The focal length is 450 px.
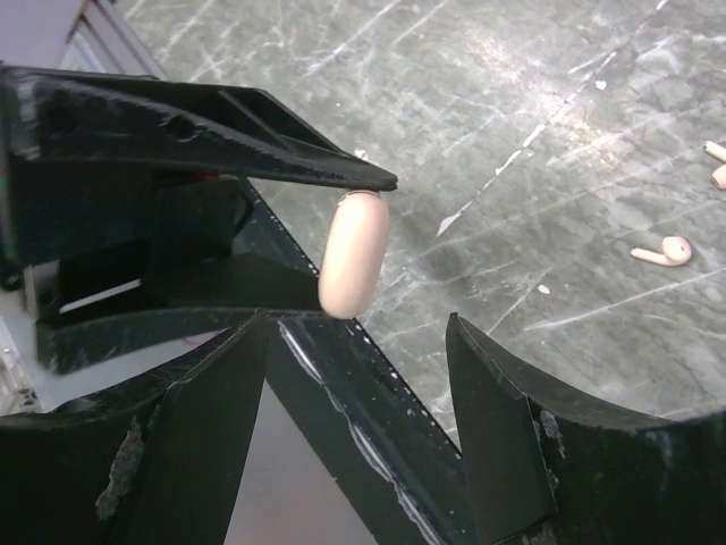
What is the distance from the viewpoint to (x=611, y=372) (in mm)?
298

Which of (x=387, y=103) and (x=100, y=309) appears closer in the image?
(x=100, y=309)

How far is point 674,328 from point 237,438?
28.1 centimetres

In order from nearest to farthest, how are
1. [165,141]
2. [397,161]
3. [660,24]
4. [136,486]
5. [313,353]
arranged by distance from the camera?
[136,486]
[165,141]
[660,24]
[397,161]
[313,353]

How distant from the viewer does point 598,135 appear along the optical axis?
0.297 meters

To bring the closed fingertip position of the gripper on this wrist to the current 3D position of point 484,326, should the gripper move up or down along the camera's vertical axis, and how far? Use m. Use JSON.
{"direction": "down", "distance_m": 0.024}

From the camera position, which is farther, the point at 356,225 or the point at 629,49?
the point at 629,49

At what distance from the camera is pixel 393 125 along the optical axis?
1.213 ft

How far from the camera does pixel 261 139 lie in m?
0.175

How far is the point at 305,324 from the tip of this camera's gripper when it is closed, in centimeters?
27.4

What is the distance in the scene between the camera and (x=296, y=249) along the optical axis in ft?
1.379

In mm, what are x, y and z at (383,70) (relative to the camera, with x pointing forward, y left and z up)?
(372, -11, 167)

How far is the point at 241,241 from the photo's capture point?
1.487ft

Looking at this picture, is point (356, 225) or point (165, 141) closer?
point (165, 141)

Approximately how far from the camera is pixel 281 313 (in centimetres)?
18.7

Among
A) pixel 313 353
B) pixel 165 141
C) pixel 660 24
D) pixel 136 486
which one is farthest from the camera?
pixel 313 353

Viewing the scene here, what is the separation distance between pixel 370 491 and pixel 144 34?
55.5 centimetres

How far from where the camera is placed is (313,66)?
1.333 feet

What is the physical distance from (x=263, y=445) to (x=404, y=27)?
40.5 cm

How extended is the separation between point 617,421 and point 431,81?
0.336m

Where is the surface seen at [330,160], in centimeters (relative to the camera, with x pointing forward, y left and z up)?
(17.4, 1.6, 4.2)

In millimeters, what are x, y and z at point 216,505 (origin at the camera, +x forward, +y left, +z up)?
(101, 35, -54)

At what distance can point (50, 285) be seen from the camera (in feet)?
0.518

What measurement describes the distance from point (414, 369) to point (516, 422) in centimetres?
29.7

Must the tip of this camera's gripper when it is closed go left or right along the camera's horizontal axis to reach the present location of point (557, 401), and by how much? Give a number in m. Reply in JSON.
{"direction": "right", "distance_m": 0.038}

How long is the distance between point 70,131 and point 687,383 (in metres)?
0.341

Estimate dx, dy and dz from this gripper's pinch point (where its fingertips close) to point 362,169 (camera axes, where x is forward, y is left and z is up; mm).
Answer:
(26, -2, 58)
